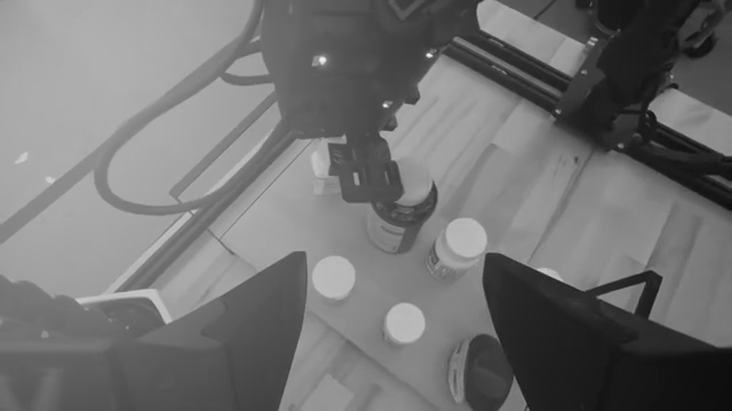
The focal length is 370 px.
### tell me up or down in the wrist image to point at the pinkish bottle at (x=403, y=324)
down

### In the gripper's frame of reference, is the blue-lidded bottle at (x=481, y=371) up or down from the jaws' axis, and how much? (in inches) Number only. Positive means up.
-7.7

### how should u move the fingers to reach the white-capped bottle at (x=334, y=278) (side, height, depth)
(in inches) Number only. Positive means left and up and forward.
(+1.8, -5.6, +9.4)

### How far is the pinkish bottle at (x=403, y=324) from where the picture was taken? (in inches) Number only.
14.0

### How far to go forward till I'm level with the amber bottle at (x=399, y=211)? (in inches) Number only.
9.3

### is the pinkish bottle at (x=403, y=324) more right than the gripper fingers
yes

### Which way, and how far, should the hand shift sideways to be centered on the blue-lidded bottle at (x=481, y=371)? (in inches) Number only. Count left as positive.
-3.5

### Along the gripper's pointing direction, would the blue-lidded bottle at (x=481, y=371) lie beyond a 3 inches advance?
yes

